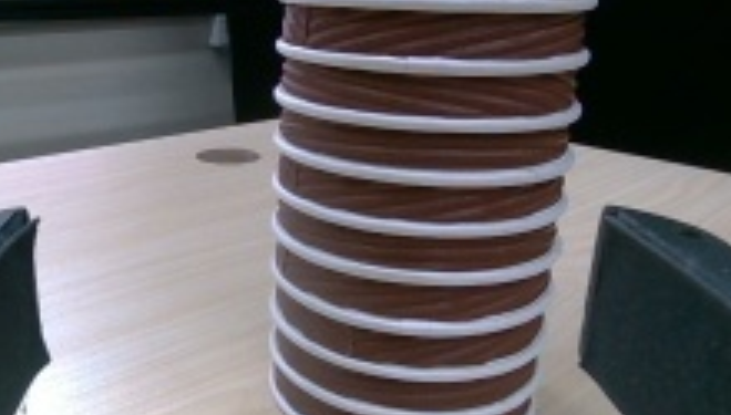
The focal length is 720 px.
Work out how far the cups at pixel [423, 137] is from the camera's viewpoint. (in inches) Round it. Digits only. 7
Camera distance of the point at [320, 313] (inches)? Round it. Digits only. 8
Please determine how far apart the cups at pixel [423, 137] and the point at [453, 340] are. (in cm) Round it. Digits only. 6
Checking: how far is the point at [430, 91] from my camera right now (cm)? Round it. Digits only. 18
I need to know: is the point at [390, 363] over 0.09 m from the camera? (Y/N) Y
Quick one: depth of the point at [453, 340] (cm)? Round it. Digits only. 20
